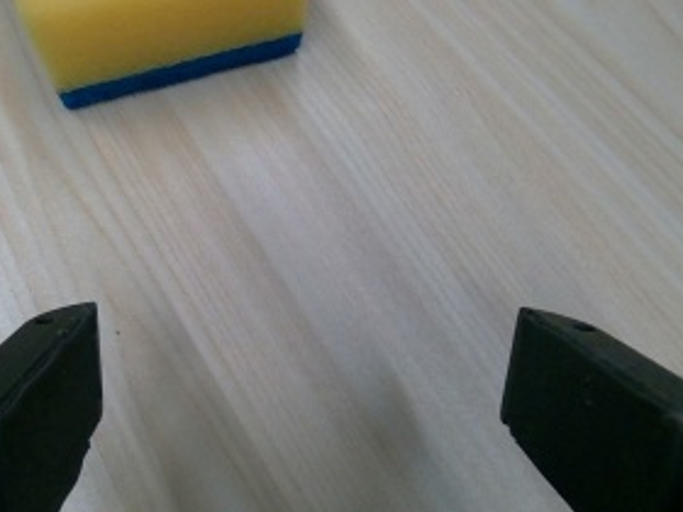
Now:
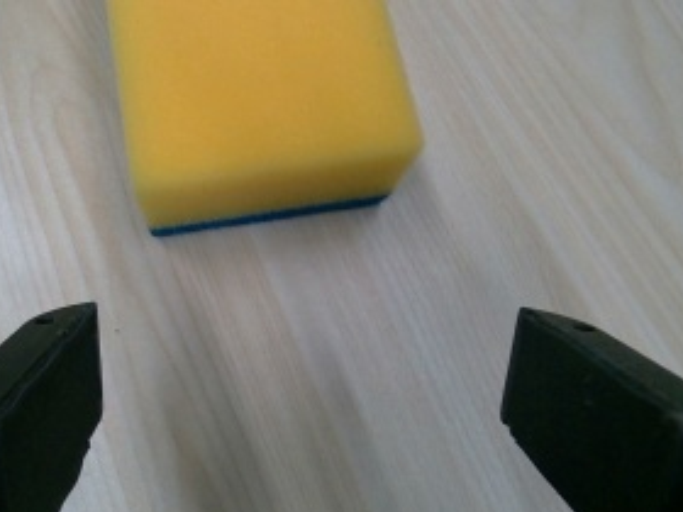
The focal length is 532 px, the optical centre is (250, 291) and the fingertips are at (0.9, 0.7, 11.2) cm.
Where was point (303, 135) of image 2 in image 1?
out of view
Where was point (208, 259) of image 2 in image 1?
[135, 139]
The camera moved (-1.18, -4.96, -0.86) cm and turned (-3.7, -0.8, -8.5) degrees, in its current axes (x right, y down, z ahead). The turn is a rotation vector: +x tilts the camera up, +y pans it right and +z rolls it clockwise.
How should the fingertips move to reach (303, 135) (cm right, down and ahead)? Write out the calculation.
In image 1: out of view, so can't triangulate
Estimated depth: about 12.4 cm
Right of the camera = (x - centre x) * depth / focal length = (303 - 250) * 12.4 / 532 = 1.2 cm
Down from the camera = (y - centre y) * depth / focal length = (135 - 291) * 12.4 / 532 = -3.6 cm
Offset = (right, down, depth) - fingertips = (1.2, -3.6, 12.4) - (0.9, 0.7, 11.2) = (0.3, -4.3, 1.2) cm
Is that point where the fingertips would close? no
